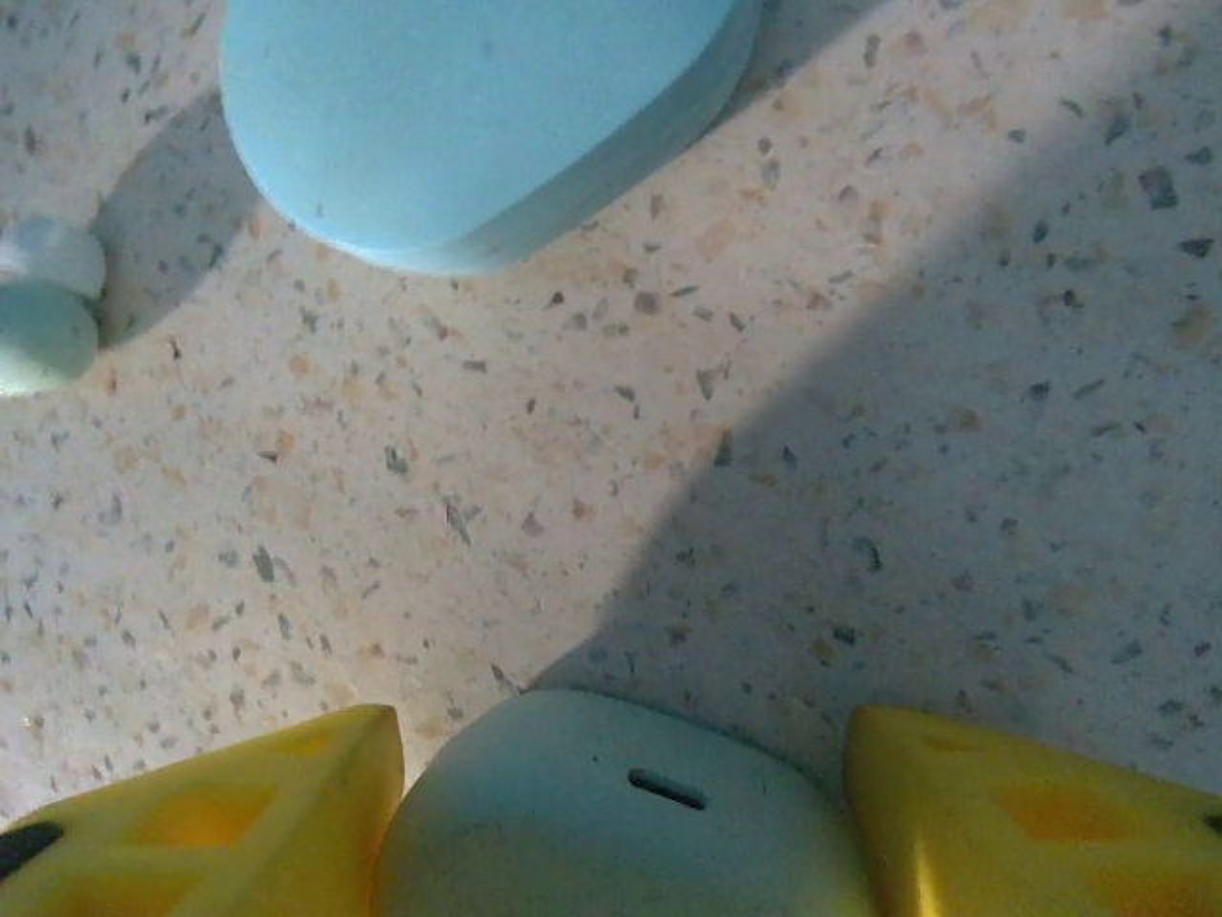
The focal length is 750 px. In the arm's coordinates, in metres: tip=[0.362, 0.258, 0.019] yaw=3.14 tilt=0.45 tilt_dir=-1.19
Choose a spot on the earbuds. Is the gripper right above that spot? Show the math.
Earbuds: pixel (33, 306)
Going straight down, the gripper lands at: (624, 743)
Offset right in the image: about -0.080 m
Offset up in the image: about 0.058 m
Image right, in the arm's axes = (cos(yaw), sin(yaw)) = (cos(3.14), sin(3.14)) = (-1.000, 0.002)
Image up, in the arm's axes = (-sin(yaw), cos(yaw)) = (-0.002, -1.000)
Move = offset right * image right + offset up * image up = -0.080 * (-1.000, 0.002) + 0.058 * (-0.002, -1.000) = (0.080, -0.058) m
New position = tip + move = (0.362, 0.258) + (0.080, -0.058) = (0.442, 0.200) m
Distance to move = sqrt(0.080^2 + (-0.058)^2) = 0.099 m
Lined up (within 0.02 m)? 0.099 >= 0.02, so no
